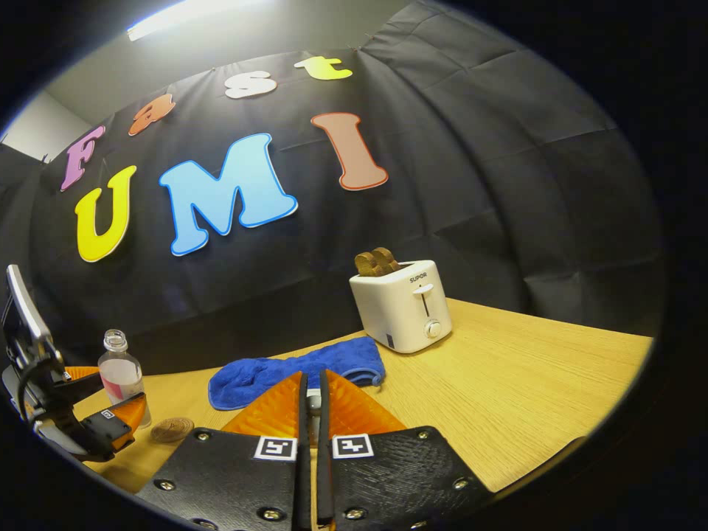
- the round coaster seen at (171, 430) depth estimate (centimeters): 16.2
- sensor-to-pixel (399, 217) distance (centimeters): 56.0
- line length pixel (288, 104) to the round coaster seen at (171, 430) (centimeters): 87.7
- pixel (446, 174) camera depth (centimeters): 53.6
